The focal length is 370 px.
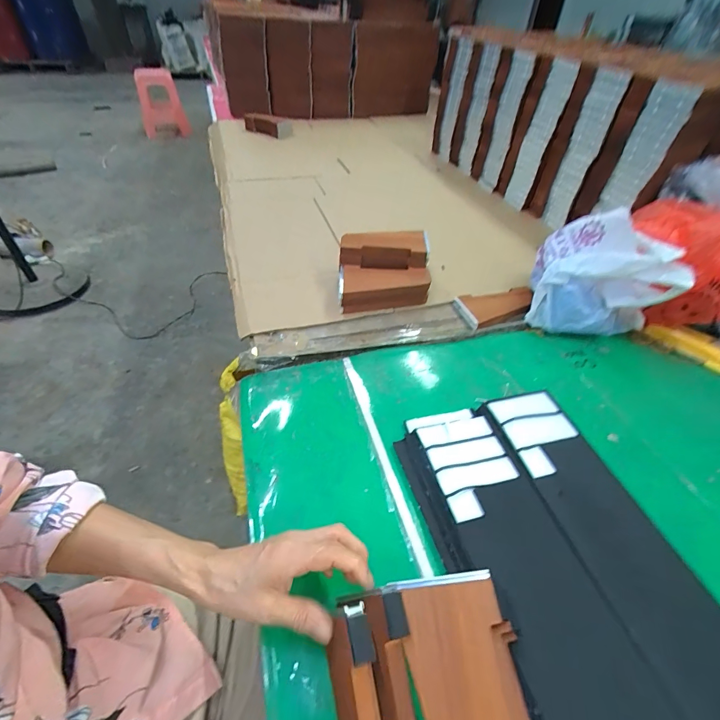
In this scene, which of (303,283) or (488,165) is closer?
(303,283)

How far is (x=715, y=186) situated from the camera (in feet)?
2.088

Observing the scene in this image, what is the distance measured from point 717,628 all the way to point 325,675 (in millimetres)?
331

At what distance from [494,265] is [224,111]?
1361 millimetres

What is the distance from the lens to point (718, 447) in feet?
1.544

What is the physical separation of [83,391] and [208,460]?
2.059 feet

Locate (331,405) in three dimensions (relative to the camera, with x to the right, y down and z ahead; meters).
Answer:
(-0.038, 0.060, 0.493)

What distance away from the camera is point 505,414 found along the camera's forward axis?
0.467 metres

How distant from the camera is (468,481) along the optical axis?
1.288ft

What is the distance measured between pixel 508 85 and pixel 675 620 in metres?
1.090

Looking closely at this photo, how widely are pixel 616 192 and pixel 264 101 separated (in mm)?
1315

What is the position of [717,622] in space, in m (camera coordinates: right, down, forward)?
(0.306, 0.225, 0.315)

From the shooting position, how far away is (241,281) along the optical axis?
67.6cm

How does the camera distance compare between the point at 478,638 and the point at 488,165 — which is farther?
the point at 488,165

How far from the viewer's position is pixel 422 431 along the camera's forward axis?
43.7cm

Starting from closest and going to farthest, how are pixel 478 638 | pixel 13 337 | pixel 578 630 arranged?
pixel 478 638 → pixel 578 630 → pixel 13 337

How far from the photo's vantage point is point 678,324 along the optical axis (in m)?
0.590

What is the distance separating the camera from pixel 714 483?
434 mm

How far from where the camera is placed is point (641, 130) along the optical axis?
67.5 cm

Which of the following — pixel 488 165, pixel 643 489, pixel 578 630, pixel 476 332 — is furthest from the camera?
pixel 488 165

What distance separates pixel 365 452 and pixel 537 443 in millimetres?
204

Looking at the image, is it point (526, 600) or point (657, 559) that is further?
point (657, 559)

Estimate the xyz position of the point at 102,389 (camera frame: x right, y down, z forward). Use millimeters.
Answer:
(-970, 114, 1405)
